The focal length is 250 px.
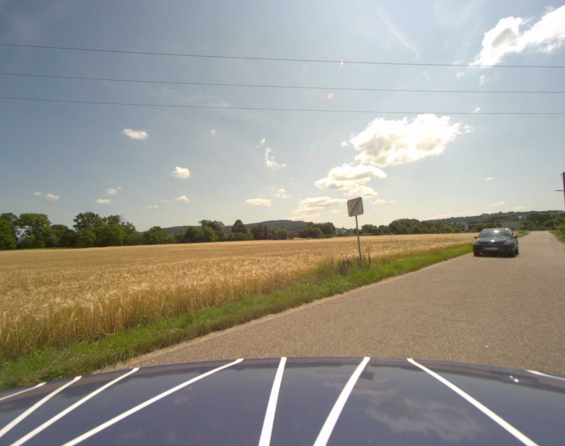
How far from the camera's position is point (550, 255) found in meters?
14.1

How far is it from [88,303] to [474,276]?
11306 mm

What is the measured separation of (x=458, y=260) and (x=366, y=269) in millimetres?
7631

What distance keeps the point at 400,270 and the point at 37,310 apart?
1006 centimetres

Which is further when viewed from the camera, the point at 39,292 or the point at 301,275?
the point at 301,275

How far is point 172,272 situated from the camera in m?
7.88

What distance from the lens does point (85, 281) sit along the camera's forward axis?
662 cm

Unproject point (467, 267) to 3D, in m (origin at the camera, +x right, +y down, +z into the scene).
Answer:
(8.11, 1.98, 10.67)

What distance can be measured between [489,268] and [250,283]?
1005cm

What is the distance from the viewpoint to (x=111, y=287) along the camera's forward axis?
5.98 metres

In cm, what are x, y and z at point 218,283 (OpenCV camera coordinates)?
(-173, 166, 662)

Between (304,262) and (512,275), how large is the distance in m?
7.65

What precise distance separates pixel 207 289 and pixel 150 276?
2.69 meters

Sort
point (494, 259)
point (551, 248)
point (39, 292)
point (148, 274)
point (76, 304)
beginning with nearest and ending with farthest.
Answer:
point (76, 304) → point (39, 292) → point (148, 274) → point (494, 259) → point (551, 248)

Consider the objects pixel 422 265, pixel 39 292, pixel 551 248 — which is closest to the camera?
pixel 39 292

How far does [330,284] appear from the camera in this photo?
7242mm

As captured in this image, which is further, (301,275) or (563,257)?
(563,257)

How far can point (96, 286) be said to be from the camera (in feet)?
20.0

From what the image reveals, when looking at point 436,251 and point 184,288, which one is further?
point 436,251

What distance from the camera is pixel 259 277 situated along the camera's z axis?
7.21 m

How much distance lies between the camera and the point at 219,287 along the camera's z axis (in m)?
6.22

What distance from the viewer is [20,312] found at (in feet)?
13.8

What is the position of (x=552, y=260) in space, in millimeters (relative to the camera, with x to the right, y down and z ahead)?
(13758, 1917, 12339)
